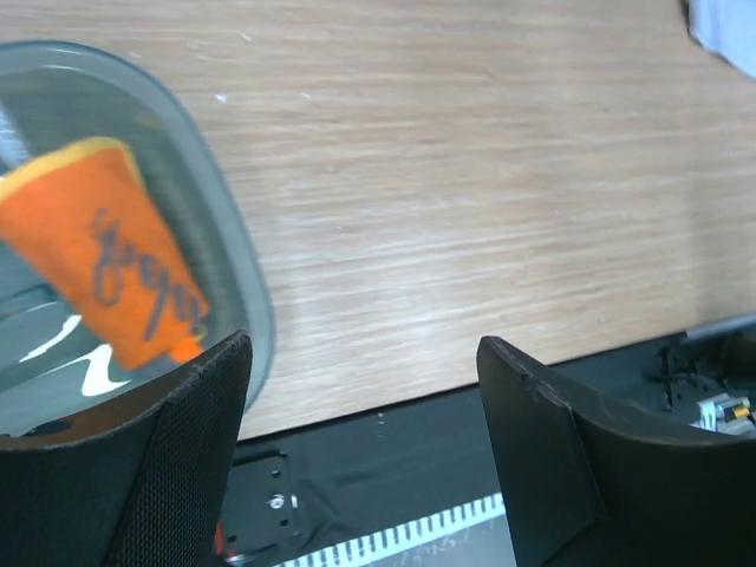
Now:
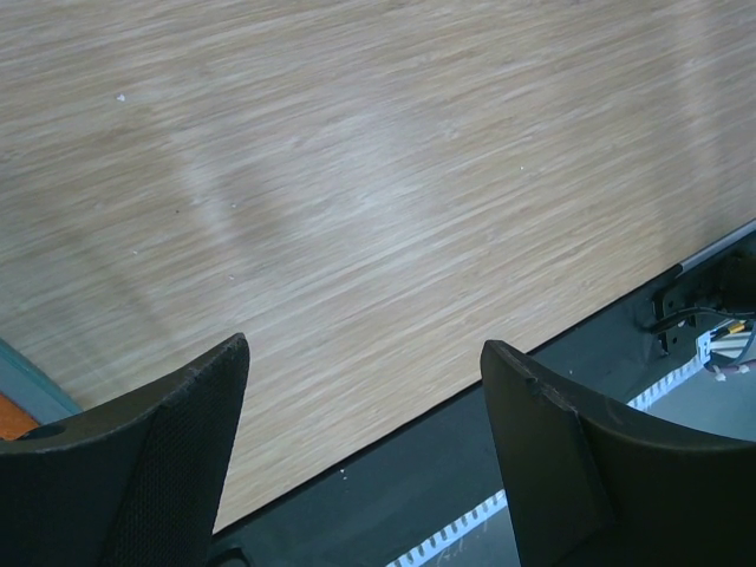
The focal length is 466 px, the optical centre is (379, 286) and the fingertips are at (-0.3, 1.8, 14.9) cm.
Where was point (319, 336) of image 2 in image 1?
[390, 291]
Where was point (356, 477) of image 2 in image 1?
[391, 425]
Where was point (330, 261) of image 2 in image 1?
[409, 237]
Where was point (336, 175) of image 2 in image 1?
[423, 178]
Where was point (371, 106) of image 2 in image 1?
[455, 141]
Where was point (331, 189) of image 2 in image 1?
[418, 187]
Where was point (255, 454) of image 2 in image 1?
[317, 373]
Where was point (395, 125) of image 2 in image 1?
[470, 157]
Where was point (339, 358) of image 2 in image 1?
[399, 314]
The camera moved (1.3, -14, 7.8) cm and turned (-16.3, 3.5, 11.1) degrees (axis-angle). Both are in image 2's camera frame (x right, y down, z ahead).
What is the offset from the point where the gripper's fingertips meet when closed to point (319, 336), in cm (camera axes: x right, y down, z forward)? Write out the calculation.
Same point in image 1: (390, 291)
Lens distortion: small
With the camera's turn undone = (390, 291) rotated by (16.3, -3.5, -11.1) degrees = (349, 156)
Disparity in y = 156 - 336 = -180 px
Pixels from centre = 156 - 286 = -130 px
Depth = (focal length * move down - pixels from centre * move ahead) / disparity = (466 * (-14) - (-130) * 7.8) / (-180) = (-6524 - (-1014)) / (-180) = -5510 / (-180) = 30.6 cm
Right of the camera = (x - centre x) * depth / focal length = (319 - 379) * 30.6 / 466 = -3.9 cm
Down from the camera = (y - centre y) * depth / focal length = (336 - 286) * 30.6 / 466 = 3.3 cm
Offset = (right, down, depth) - fingertips = (-3.9, 3.3, 30.6) - (-0.3, 1.8, 14.9) = (-3.6, 1.5, 15.7) cm
Between the fingers? no
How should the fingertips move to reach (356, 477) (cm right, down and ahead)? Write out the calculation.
Same point in image 1: (391, 425)
Lens distortion: small
With the camera's turn undone = (391, 425) rotated by (16.3, -3.5, -11.1) degrees = (375, 287)
Disparity in y = 287 - 477 = -190 px
Pixels from centre = 287 - 286 = 1 px
Depth = (focal length * move down - pixels from centre * move ahead) / disparity = (466 * (-14) - 1 * 7.8) / (-190) = (-6524 - 7.8) / (-190) = -6531.8 / (-190) = 34.4 cm
Right of the camera ~ -1.7 cm
Down from the camera ~ 14.3 cm
Offset = (right, down, depth) - fingertips = (-1.7, 14.3, 34.4) - (-0.3, 1.8, 14.9) = (-1.4, 12.5, 19.5) cm
Between the fingers? no
